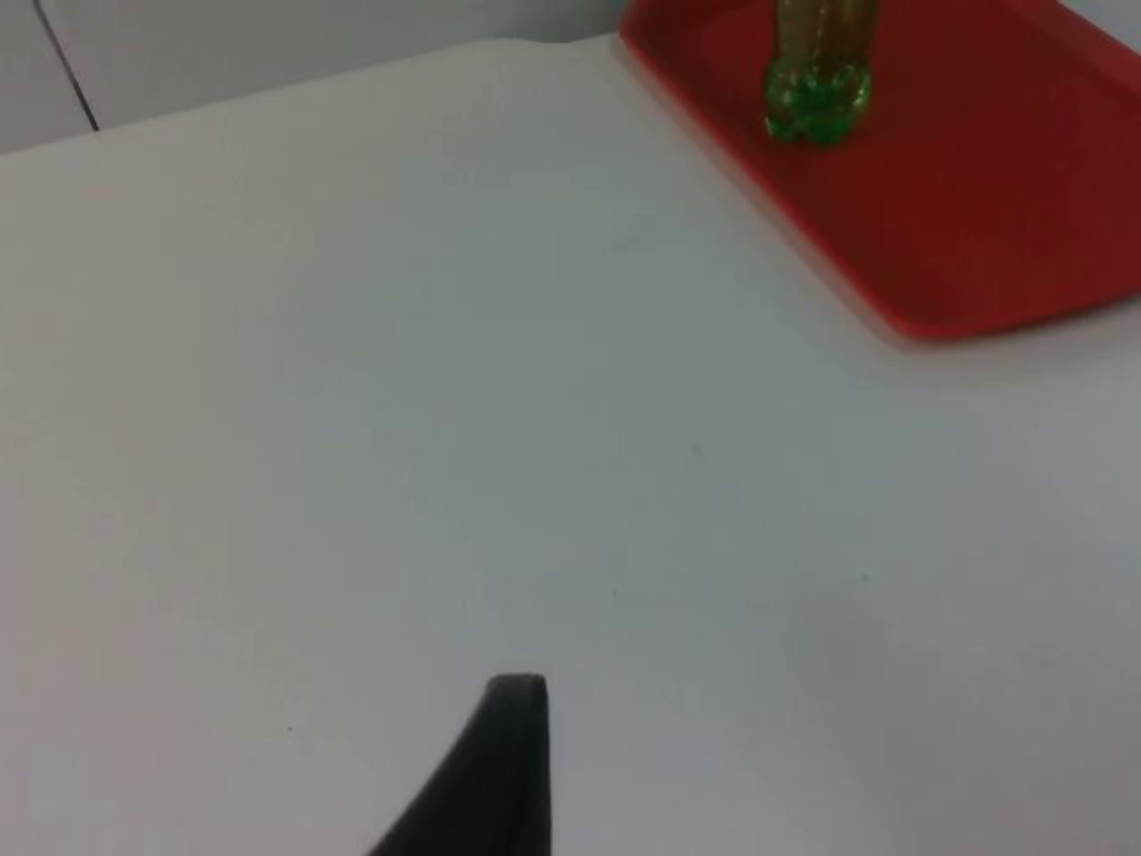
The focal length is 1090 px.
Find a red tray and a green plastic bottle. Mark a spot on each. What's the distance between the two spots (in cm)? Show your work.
Red tray: at (976, 209), depth ≈ 59.7 cm
Green plastic bottle: at (817, 81), depth ≈ 61.8 cm
Difference across the image ≈ 11.2 cm
Depth difference = 61.8 - 59.7 = 2.1 cm
Total distance = sqrt(difference across the image^2 + depth difference^2) = sqrt(11.2^2 + 2.1^2) = 11.4 cm
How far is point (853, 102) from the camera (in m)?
0.630
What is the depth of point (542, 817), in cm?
10.6
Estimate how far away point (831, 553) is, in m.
0.465
